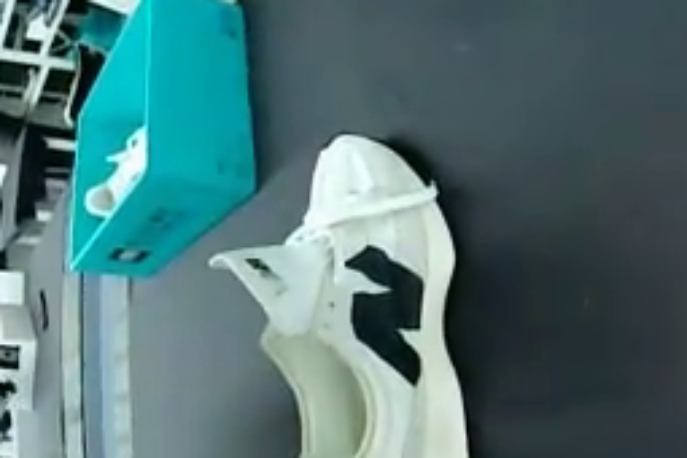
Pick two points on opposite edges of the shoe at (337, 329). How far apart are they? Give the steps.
Real size ≈ 13.6 cm
Endpoints: (268, 352), (447, 293)
Size in the image = √((447 - 268)² + (352 - 293)²) = 188 px
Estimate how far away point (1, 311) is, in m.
2.228
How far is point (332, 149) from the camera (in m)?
0.446
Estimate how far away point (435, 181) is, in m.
0.417
